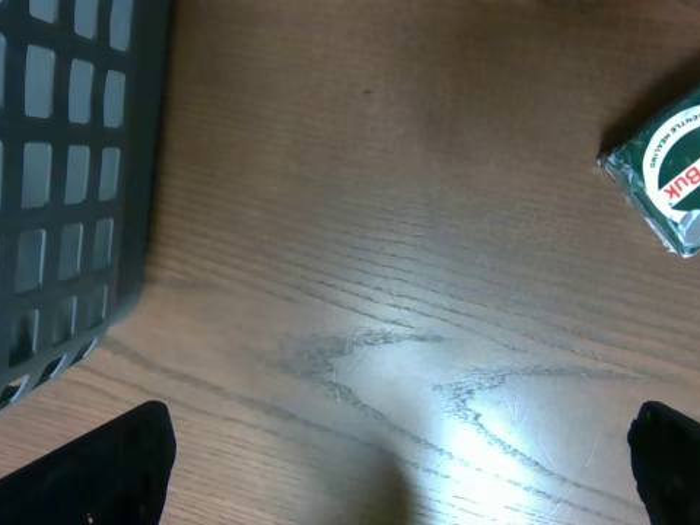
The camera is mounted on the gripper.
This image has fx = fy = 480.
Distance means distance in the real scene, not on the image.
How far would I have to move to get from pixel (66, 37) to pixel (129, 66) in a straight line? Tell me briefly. About 43mm.
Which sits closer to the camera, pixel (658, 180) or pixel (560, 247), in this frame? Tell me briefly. It's pixel (658, 180).
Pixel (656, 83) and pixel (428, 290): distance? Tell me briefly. About 160mm.
